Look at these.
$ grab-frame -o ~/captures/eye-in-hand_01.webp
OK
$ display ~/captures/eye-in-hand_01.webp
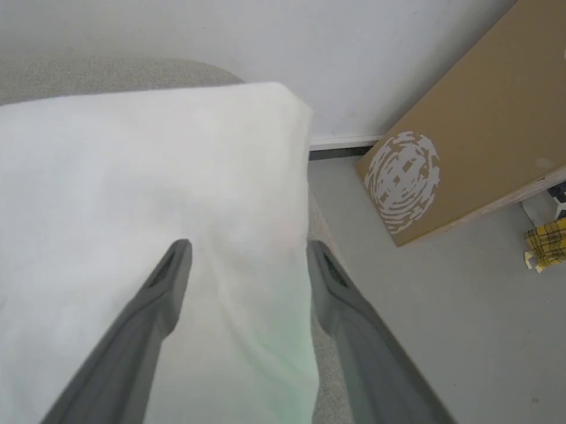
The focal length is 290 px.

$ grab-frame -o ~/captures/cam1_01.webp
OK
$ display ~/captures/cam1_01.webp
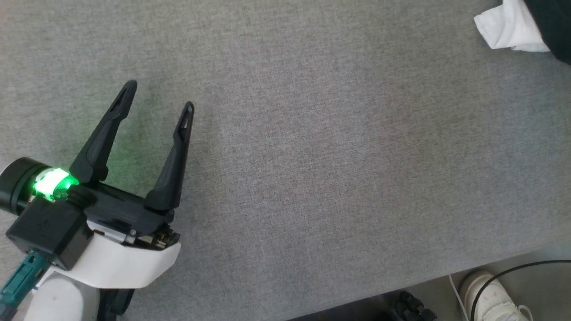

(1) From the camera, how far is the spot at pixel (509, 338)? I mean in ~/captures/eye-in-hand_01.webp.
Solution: ~73.0cm
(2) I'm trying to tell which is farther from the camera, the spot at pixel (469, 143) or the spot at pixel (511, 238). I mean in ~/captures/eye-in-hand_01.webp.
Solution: The spot at pixel (511, 238)
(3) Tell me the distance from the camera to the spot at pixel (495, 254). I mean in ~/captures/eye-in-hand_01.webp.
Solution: ~83.9cm
